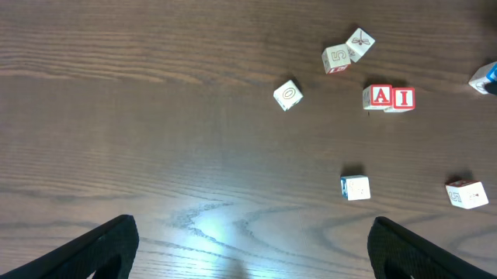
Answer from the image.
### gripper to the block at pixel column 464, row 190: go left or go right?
right

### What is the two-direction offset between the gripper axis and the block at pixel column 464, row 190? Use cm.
right 29.0 and down 13.7

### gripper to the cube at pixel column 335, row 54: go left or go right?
right

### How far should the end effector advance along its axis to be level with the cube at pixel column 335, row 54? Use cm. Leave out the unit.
30.1

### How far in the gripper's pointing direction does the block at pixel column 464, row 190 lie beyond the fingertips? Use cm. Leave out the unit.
20.3

